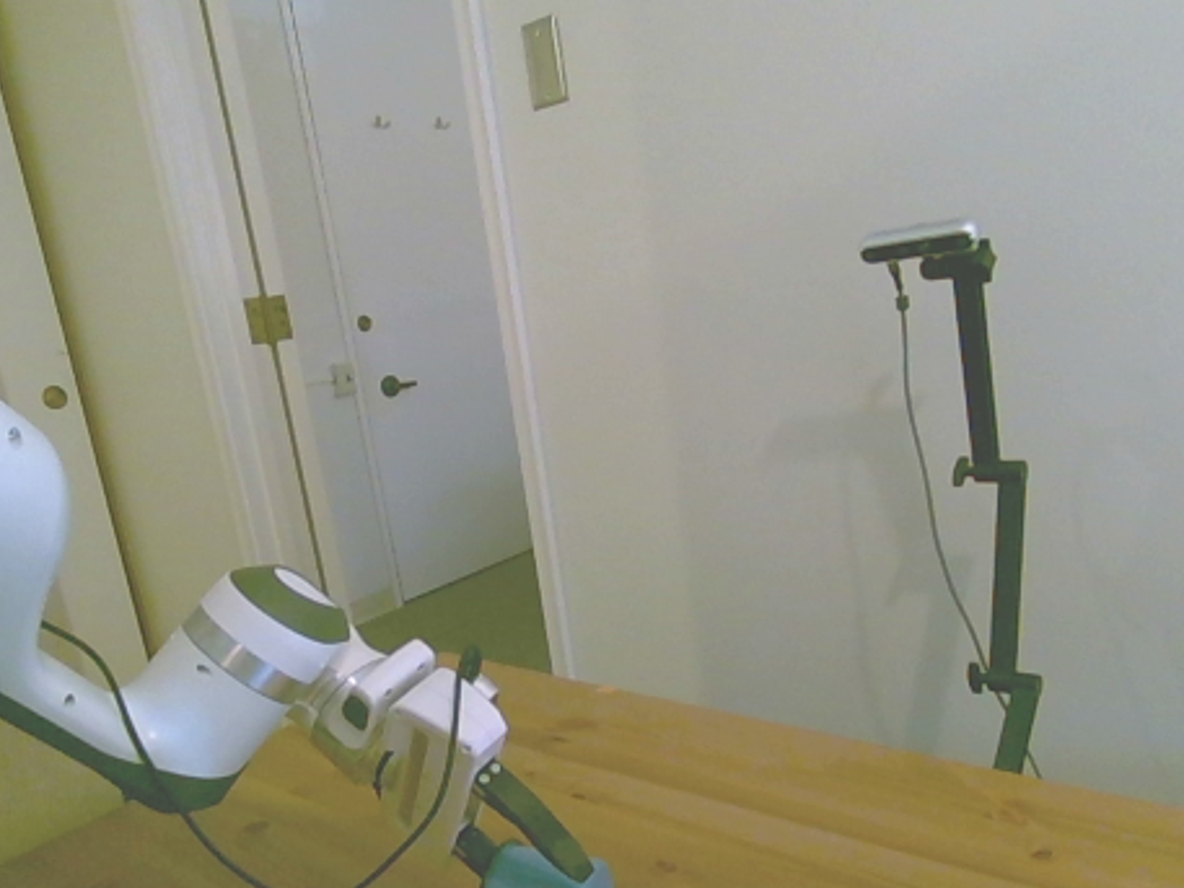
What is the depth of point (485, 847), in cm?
77.5
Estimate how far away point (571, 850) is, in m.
0.693
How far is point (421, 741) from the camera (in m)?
0.717
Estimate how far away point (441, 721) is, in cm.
68.0
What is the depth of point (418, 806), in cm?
76.5
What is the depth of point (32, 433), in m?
0.530
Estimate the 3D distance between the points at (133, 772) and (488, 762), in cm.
22.8
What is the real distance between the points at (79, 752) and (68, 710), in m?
0.034
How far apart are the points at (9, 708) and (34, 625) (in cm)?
5.7
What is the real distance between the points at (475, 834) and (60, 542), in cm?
37.8
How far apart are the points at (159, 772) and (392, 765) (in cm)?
15.9
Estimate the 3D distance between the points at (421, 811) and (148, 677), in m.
0.219
